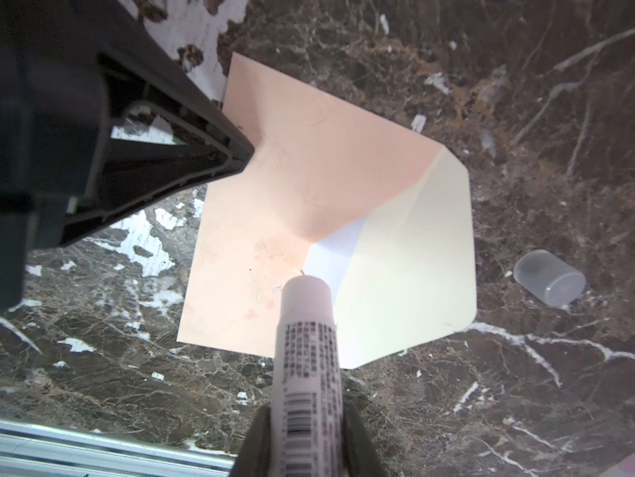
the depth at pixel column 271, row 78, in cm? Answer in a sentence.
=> Seen from the camera, pixel column 271, row 78 lies at a depth of 12.0 centimetres.
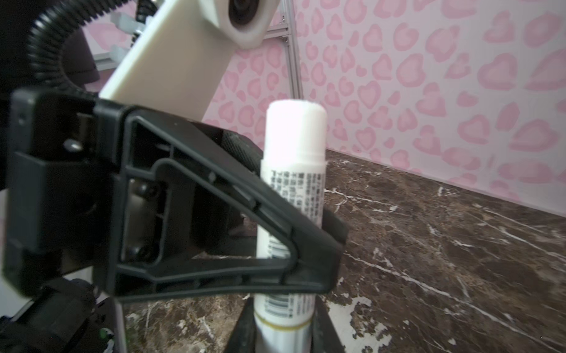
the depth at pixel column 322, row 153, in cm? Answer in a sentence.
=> Seen from the camera, pixel column 322, row 153 lies at a depth of 7.7 centimetres.
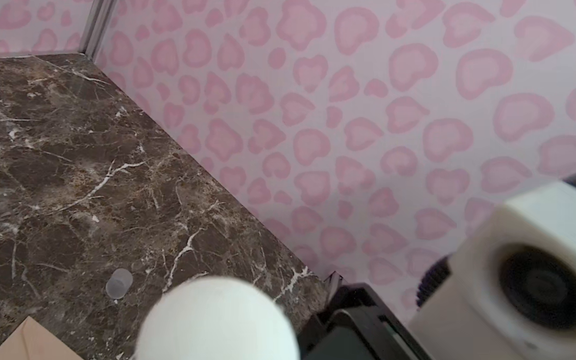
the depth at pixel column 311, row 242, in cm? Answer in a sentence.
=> Seen from the camera, pixel column 311, row 242 lies at a depth of 77.4 centimetres.
